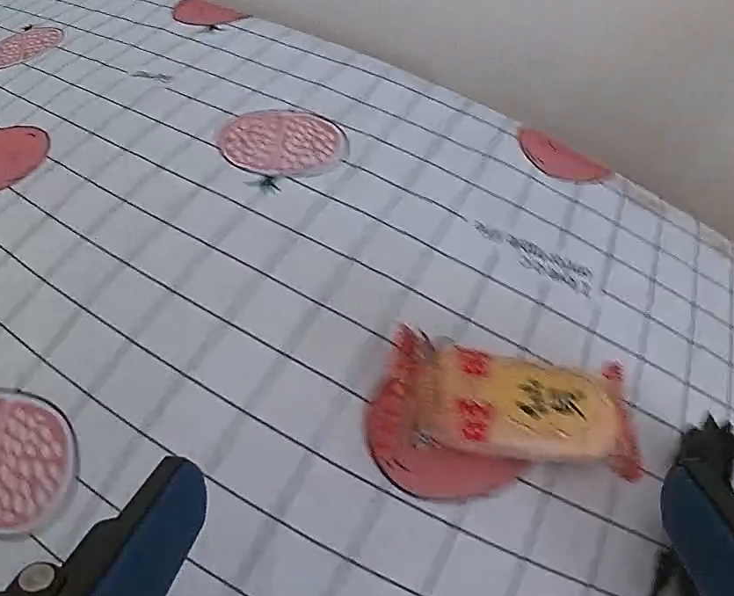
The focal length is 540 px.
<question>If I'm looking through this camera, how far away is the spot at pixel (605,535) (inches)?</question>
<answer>7.3 inches</answer>
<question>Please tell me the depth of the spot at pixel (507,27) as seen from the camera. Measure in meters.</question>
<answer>0.369 meters</answer>
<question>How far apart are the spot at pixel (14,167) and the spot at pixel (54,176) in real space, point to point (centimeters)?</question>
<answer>3.2 centimeters</answer>
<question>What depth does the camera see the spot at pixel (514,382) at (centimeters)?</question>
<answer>19.3 centimeters</answer>
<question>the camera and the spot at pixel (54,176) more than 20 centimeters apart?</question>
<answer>Yep</answer>
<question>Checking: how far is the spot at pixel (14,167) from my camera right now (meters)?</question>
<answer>0.256 meters</answer>
